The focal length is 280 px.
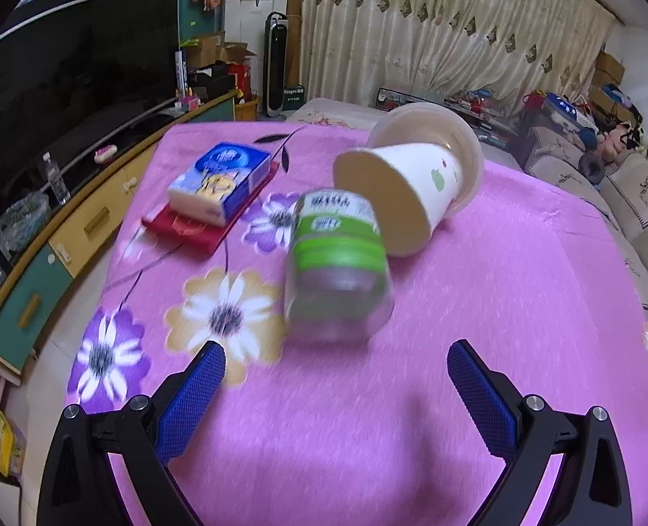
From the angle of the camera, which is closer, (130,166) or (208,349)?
(208,349)

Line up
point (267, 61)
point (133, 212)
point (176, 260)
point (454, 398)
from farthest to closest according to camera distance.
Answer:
point (267, 61) → point (133, 212) → point (176, 260) → point (454, 398)

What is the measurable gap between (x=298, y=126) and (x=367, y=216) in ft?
0.581

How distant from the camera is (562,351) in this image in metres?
0.142

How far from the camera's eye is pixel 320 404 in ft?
0.395

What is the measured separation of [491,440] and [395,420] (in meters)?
0.063

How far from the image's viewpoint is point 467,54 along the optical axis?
169.1 cm

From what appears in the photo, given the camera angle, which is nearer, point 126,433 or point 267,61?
point 126,433

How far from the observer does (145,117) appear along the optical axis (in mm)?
1208

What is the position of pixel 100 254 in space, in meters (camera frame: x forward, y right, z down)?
(1.046, -1.127, -0.051)

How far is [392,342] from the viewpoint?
0.145m

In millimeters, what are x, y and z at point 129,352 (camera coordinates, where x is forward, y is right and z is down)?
(123, -112, 50)

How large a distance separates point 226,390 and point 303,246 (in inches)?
3.19

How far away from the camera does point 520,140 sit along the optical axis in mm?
1713

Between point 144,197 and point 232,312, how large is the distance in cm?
15.3

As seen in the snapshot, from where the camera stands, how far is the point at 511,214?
0.778 feet

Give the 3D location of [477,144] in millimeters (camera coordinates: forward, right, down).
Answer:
(169, 114, -90)

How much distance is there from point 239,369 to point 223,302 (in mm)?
42

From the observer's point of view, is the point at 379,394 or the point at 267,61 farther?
the point at 267,61

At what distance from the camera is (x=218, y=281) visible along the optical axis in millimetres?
161

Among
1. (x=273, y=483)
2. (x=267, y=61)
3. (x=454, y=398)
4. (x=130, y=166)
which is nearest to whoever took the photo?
(x=273, y=483)

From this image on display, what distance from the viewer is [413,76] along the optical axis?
6.759 ft

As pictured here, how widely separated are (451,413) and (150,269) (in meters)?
0.206
